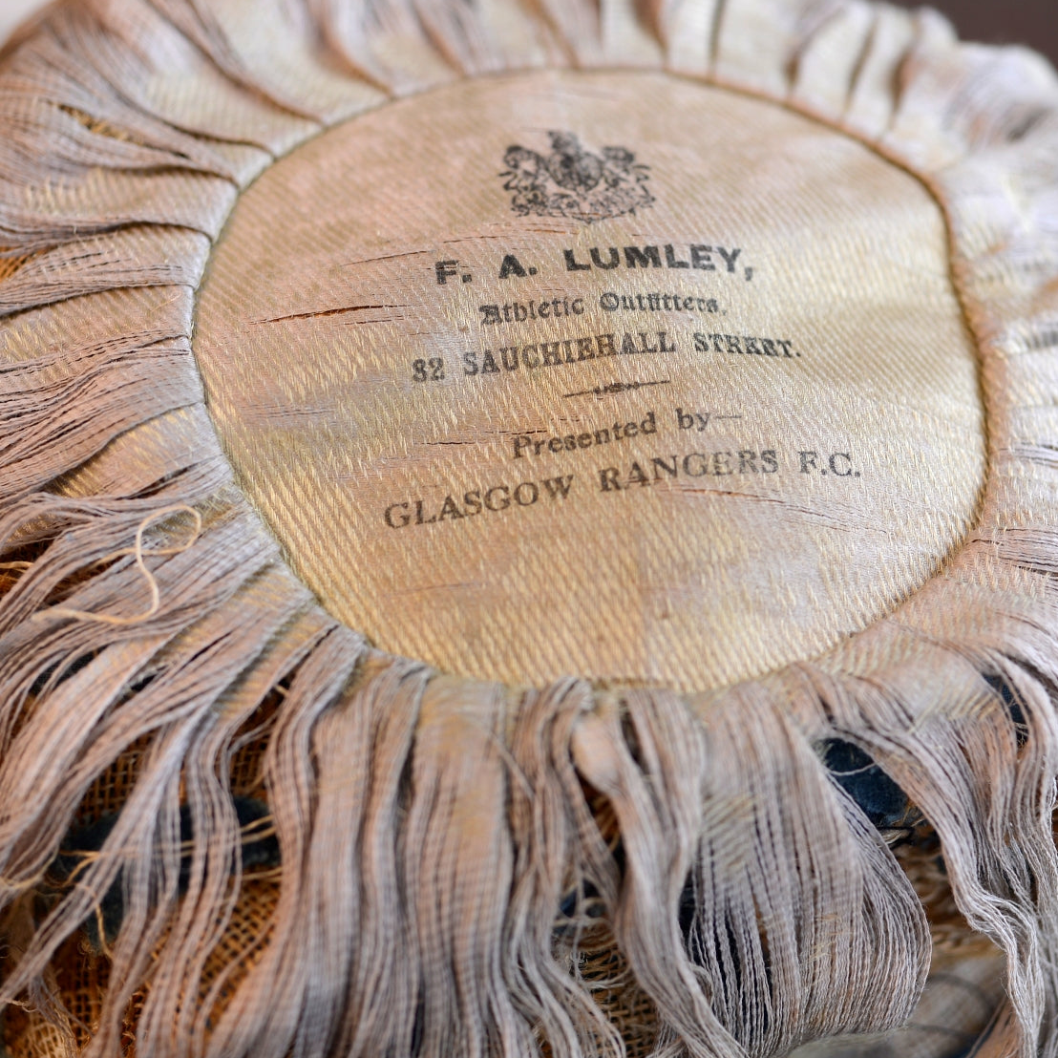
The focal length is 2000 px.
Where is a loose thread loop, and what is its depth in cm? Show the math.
Position in the image: (139, 568)
Opposite edges: (90, 621), (195, 509)
Span in pixels = √((195 − 90)² + (621 − 509)²) = 154 px
True span ≈ 1.6 cm
Distance from the camera = focal length × true span ÷ span in pixels = 2000 × 1.6 ÷ 154 = 20.8 cm
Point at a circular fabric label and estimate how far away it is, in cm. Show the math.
Position in the image: (598, 376)
Opposite edges: (201, 327), (983, 425)
Span in pixels = √((983 − 201)² + (425 − 327)²) = 788 px
True span ≈ 9.2 cm
Distance from the camera = focal length × true span ÷ span in pixels = 2000 × 9.2 ÷ 788 = 23.4 cm
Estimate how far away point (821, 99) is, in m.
0.280
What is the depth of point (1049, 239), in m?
0.266
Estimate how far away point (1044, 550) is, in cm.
22.9
